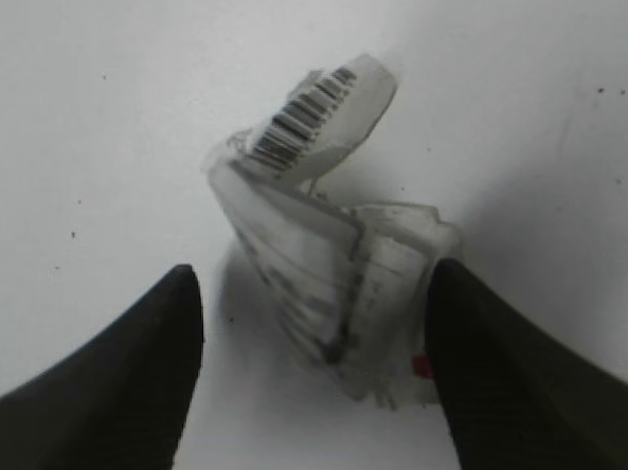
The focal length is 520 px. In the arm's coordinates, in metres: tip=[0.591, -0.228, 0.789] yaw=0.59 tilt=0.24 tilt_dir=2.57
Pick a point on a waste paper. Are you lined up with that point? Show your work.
Waste paper: at (334, 269)
Spot straight below the gripper: (315, 305)
Gap right in the image ≈ 0.005 m
Gap up in the image ≈ 0.016 m
Image right, in the arm's axes = (cos(yaw), sin(yaw)) = (cos(0.59), sin(0.59)) = (0.831, 0.556)
Image up, in the arm's axes = (-sin(yaw), cos(yaw)) = (-0.556, 0.831)
Move = gap right * image right + gap up * image up = 0.005 * (0.831, 0.556) + 0.016 * (-0.556, 0.831) = (-0.005, 0.016) m
New position = tip + move = (0.591, -0.228) + (-0.005, 0.016) = (0.586, -0.212) m
Length of the move = sqrt((-0.005)^2 + 0.016^2) = 0.017 m
Lined up (within 0.02 m)? 0.017 < 0.02, so yes
